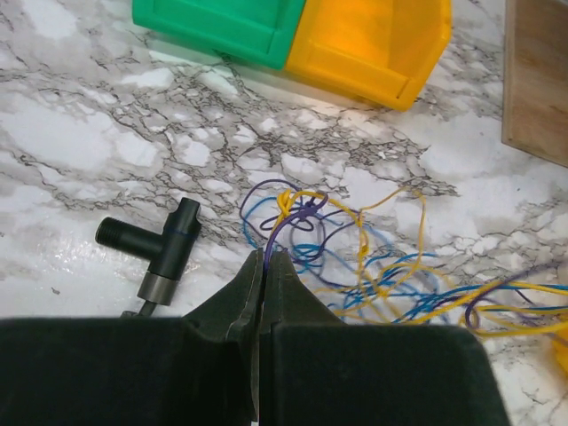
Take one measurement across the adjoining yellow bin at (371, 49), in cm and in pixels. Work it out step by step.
True size ≈ 11.8 cm
Opposite edges: (302, 15), (437, 59)
Size in the image = √((437 − 302)² + (59 − 15)²) = 142 px
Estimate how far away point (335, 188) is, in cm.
31.0
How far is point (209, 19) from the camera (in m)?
0.262
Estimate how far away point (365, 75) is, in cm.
29.5
